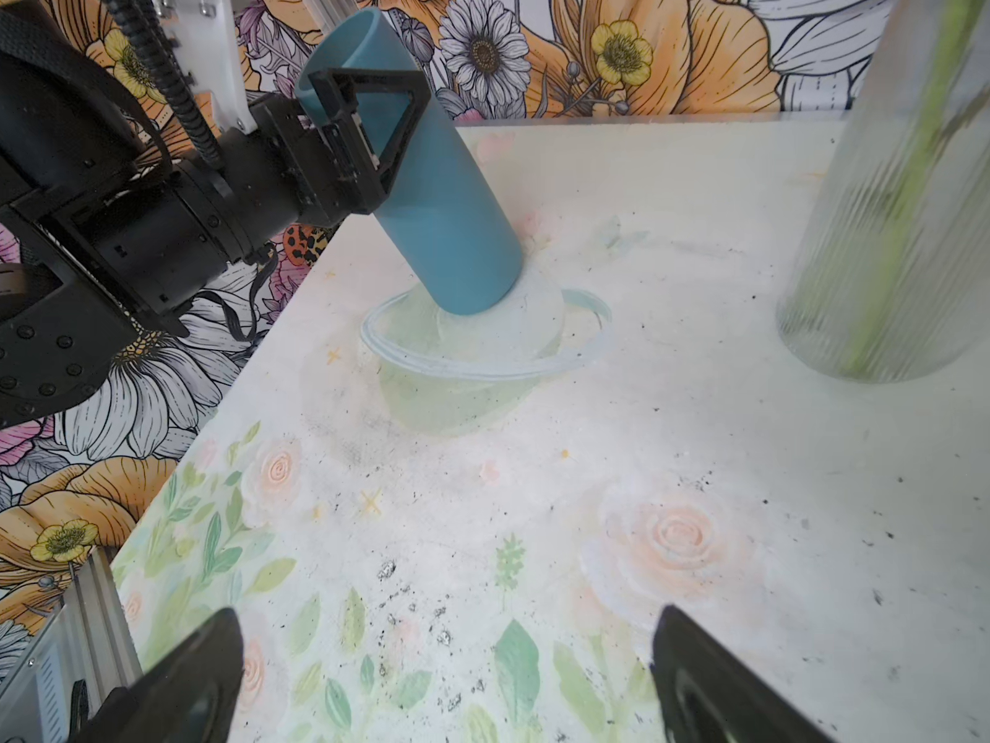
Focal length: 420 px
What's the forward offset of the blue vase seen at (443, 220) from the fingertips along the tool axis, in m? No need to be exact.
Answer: The blue vase seen at (443, 220) is 0.28m ahead.
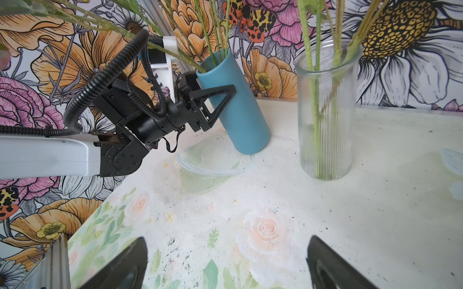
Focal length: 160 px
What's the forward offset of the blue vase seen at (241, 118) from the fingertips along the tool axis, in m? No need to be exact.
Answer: The blue vase seen at (241, 118) is 0.27m ahead.
